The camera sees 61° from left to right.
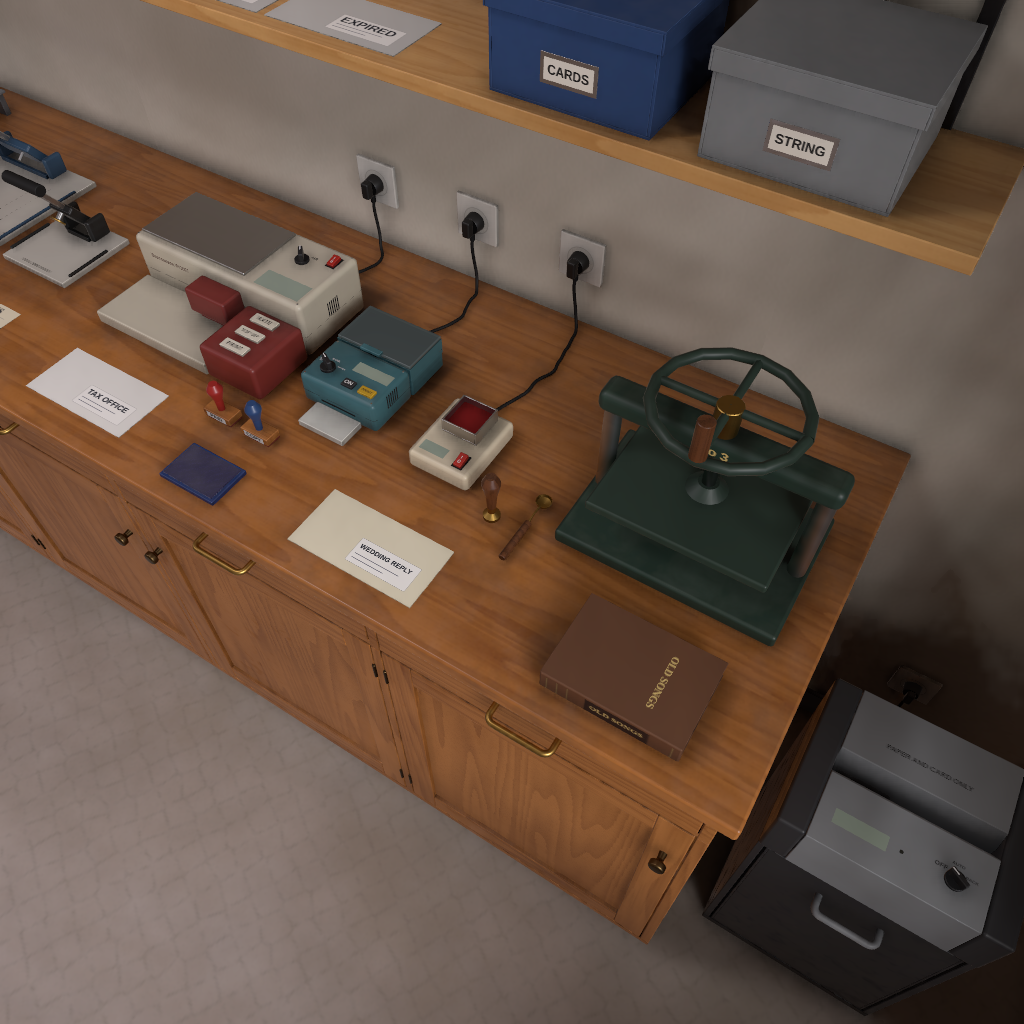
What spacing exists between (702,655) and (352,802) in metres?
1.078

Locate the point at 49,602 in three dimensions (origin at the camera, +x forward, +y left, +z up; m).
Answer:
(2.205, 1.172, -0.229)

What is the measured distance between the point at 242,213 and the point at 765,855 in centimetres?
141.7

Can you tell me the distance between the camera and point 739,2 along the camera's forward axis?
41.85 inches

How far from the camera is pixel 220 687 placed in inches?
81.34

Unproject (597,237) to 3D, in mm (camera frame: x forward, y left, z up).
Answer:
(1428, -140, 450)

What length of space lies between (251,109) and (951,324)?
1300 mm

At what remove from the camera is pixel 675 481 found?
3.956ft

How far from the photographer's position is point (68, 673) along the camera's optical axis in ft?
6.843

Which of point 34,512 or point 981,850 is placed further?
point 34,512

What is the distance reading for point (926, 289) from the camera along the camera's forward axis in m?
1.186

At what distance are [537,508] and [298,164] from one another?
2.967ft

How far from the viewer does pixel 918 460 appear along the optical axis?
4.558ft

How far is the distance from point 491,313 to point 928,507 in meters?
0.821

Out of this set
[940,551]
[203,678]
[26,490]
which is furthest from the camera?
[203,678]

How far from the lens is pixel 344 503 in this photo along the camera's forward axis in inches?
51.70

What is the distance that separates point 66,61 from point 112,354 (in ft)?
2.709

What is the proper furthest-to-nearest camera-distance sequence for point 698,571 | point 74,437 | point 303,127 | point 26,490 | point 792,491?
point 26,490
point 303,127
point 74,437
point 698,571
point 792,491

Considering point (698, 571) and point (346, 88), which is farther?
point (346, 88)

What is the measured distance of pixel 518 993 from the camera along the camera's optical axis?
1.681 meters

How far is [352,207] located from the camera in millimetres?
1699

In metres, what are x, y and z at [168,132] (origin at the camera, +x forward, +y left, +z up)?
(1.849, 0.730, 0.806)
